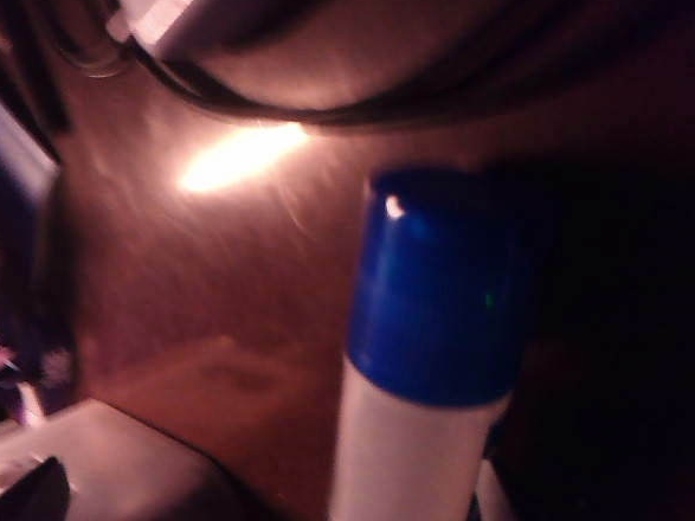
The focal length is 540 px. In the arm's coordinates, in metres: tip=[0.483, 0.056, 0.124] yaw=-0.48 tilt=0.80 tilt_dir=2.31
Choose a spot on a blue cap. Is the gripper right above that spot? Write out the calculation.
Blue cap: at (441, 322)
Going straight down, the gripper lands at: (368, 406)
Offset right in the image ~ 0.014 m
Offset up in the image ~ 0.023 m
Image right, in the arm's axes = (cos(yaw), sin(yaw)) = (cos(-0.48), sin(-0.48)) = (0.887, -0.462)
Image up, in the arm's axes = (-sin(yaw), cos(yaw)) = (0.462, 0.887)
Move = offset right * image right + offset up * image up = 0.014 * (0.887, -0.462) + 0.023 * (0.462, 0.887) = (0.023, 0.014) m
Target = tip + move = (0.483, 0.056) + (0.023, 0.014) = (0.506, 0.070) m
Distance to move = sqrt(0.023**2 + 0.014**2) = 0.027 m
Lined up (within 0.02 m)? 0.027 >= 0.02, so no
